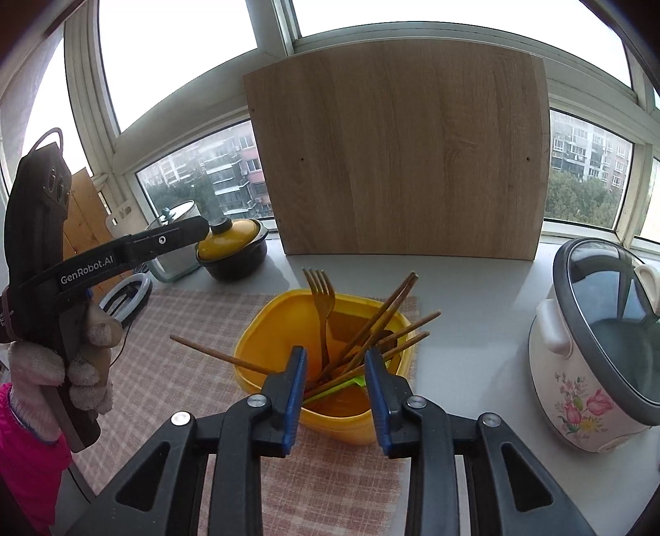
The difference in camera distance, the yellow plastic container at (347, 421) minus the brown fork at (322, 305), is -0.10 meters.
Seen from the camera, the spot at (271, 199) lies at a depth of 0.50 meters.
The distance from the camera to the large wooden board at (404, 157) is 0.38 meters.
